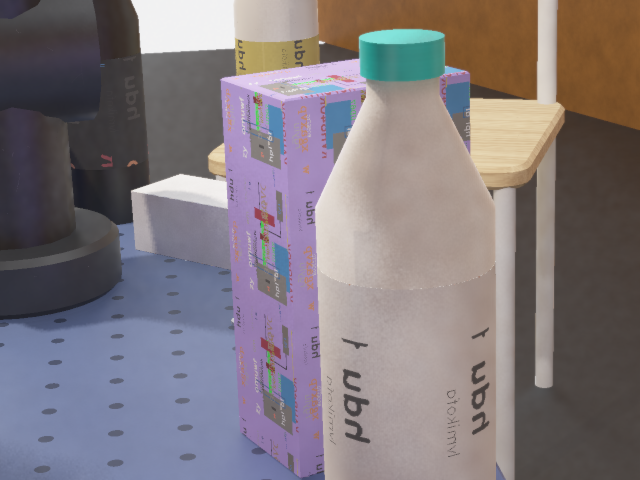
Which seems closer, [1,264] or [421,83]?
[421,83]

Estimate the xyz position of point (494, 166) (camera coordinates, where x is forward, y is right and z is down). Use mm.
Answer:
(1930, 223, -94)

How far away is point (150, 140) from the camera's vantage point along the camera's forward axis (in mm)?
4135

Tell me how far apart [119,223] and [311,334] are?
0.425 m

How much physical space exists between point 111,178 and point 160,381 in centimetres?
29.2

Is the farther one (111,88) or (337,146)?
(111,88)

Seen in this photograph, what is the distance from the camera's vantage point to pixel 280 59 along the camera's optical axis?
1055 millimetres

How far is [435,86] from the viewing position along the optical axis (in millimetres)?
527

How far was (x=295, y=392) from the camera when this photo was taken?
0.647 m

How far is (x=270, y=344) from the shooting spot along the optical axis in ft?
2.165

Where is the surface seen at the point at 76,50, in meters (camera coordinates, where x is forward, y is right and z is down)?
(0.847, -0.136, -0.106)

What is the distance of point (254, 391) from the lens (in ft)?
2.242

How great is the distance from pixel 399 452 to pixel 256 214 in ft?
0.491

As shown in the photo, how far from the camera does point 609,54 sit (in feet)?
13.480

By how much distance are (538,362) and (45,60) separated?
166.0cm

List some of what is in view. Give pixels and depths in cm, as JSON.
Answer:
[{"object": "bottle", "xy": [406, 281], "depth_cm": 52.2}]

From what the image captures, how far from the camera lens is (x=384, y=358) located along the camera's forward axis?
53.1cm

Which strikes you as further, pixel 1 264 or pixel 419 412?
pixel 1 264
